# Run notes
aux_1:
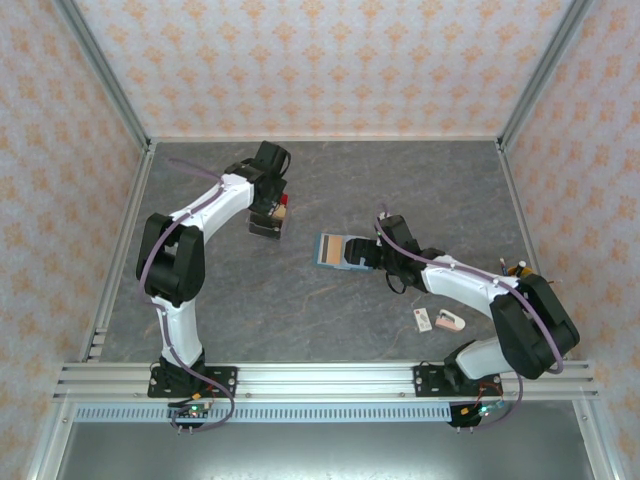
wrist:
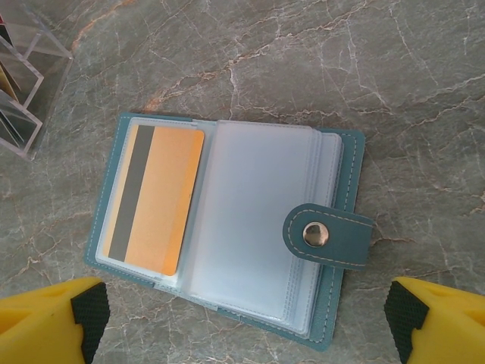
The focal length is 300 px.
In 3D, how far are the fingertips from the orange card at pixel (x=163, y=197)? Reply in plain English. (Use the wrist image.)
Distance from the fingertips to the orange card at pixel (x=163, y=197): 9.8 cm.

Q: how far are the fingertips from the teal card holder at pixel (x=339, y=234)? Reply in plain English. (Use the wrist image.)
The teal card holder at pixel (x=339, y=234) is located 4.6 cm from the end effector's fingertips.

